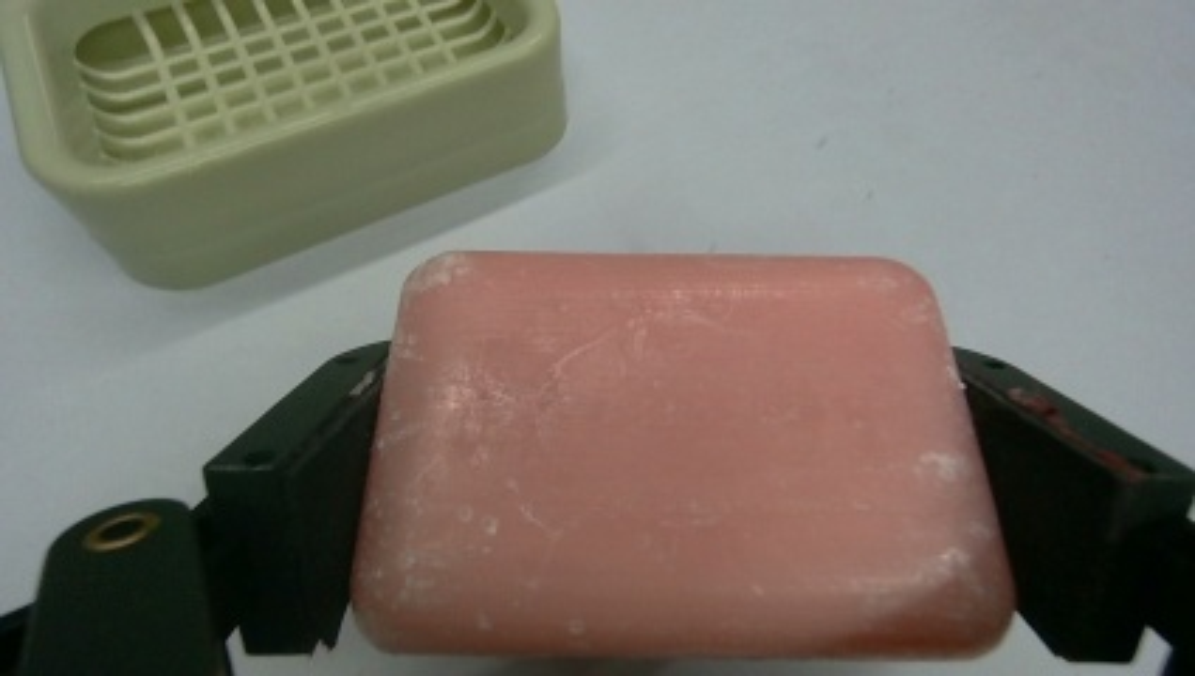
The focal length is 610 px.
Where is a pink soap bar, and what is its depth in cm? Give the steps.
Position in the image: (677, 480)
Edge pixels: (373, 454), (979, 454)
Span in the image = 979 - 373 = 606 px
Real span ~ 7.2 cm
Depth = focal length * real span / span in the image = 610 * 7.2 / 606 = 7.2 cm
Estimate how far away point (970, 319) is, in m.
0.16
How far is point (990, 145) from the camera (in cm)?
18.6
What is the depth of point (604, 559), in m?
0.07
